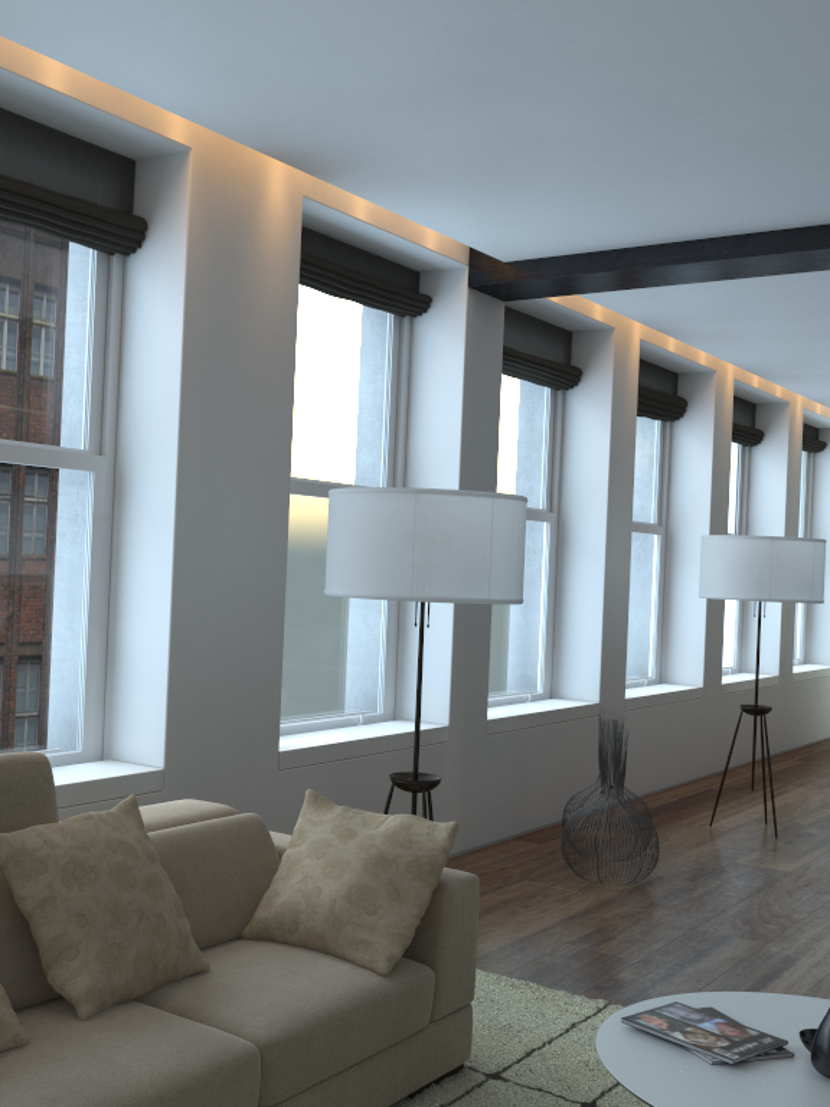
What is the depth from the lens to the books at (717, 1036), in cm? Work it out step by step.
Edge pixels: (622, 1017), (791, 1053)
True size across the view ≈ 40.2 cm
Apparent size = √((791 − 622)² + (1053 − 1017)²) = 173 px
Focal length ≈ 1280 px
Depth = focal length × true size / apparent size = 1280 × 40.2 / 173 = 297.4 cm
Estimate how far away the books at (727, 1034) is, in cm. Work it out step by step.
Edge pixels: (688, 1048), (788, 1048)
True size across the view ≈ 23.4 cm
Apparent size = 788 − 688 = 100 px
Depth = focal length × true size / apparent size = 1280 × 23.4 / 100 = 299.5 cm
